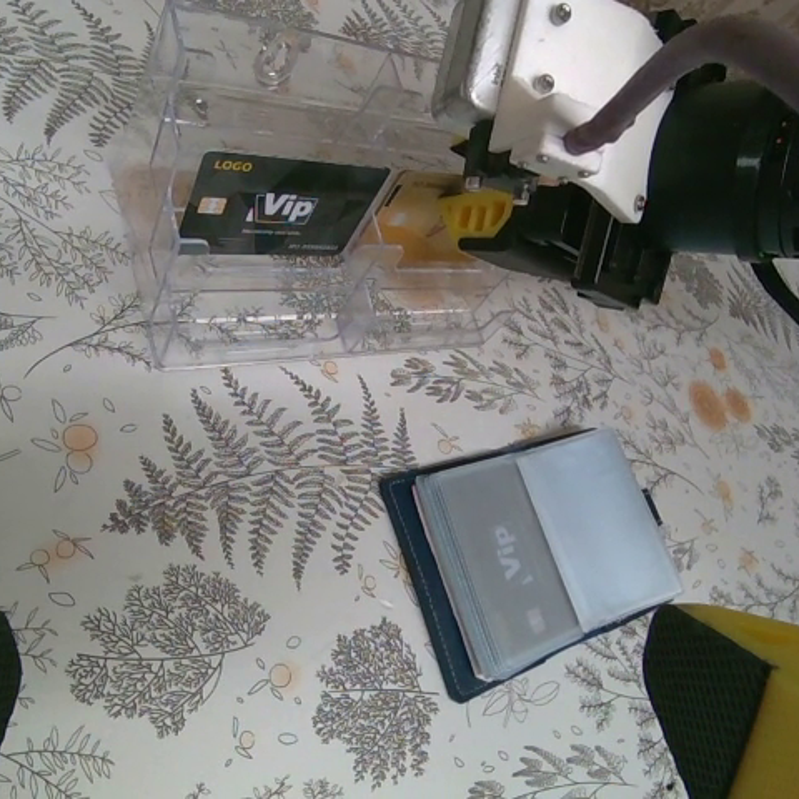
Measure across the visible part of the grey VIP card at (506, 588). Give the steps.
Physical size: about 9.4 cm
Opposite edges: (459, 469), (534, 659)
Apparent size = sqrt((534 - 459)^2 + (659 - 469)^2) = 204 px
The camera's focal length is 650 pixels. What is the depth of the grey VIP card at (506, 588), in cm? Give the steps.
Distance from the camera = focal length * physical size / apparent size = 650 * 9.4 / 204 = 30.0 cm
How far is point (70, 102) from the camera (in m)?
0.311
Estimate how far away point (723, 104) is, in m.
0.206
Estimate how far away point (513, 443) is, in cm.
36.2
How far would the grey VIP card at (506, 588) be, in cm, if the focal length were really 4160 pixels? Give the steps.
Distance from the camera = focal length * physical size / apparent size = 4160 * 9.4 / 204 = 191.7 cm
